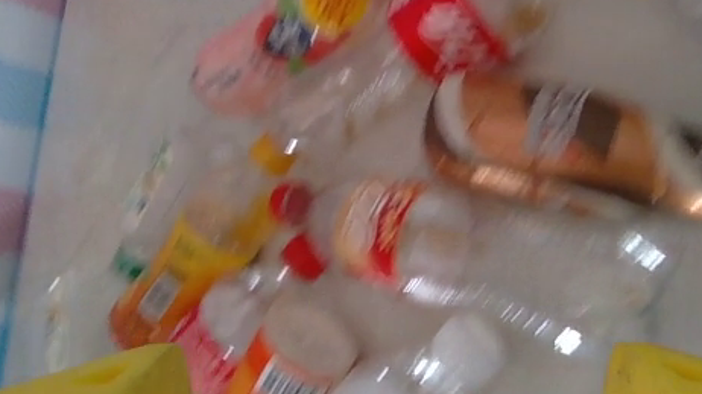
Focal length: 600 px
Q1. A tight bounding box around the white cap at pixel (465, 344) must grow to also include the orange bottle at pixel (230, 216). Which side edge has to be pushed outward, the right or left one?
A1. Left

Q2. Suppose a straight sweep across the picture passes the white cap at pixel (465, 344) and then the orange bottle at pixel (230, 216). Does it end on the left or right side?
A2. Left

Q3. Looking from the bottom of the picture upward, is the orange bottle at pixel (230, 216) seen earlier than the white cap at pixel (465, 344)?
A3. No

